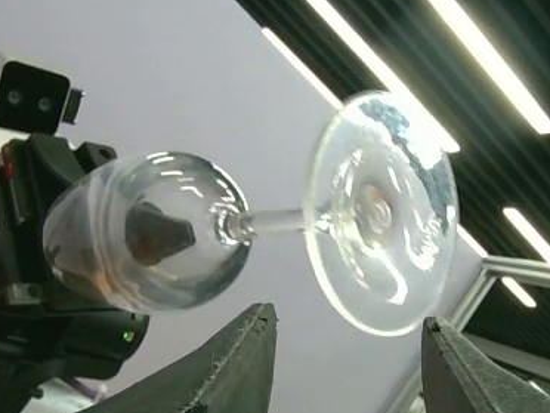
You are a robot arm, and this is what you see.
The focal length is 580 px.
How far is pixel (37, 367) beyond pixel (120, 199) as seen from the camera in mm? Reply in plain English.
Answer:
Pixel (37, 367) is 161 mm farther back.
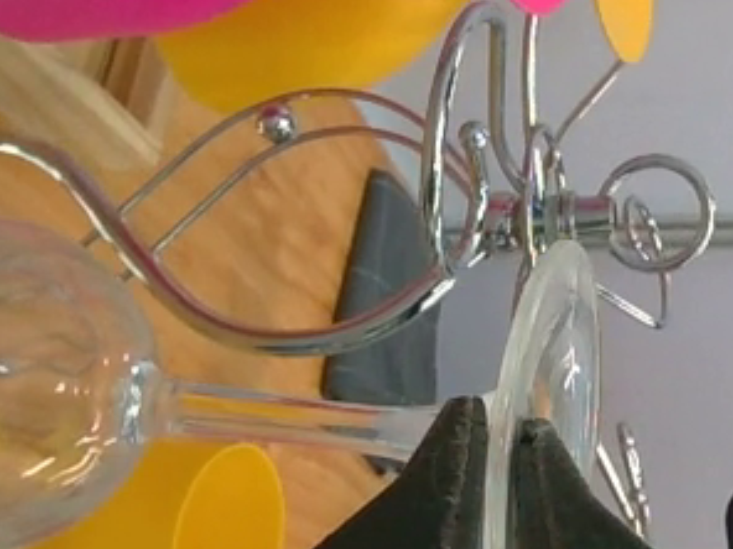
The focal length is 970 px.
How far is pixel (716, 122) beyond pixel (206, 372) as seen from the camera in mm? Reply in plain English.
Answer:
Pixel (716, 122) is 188 mm farther back.
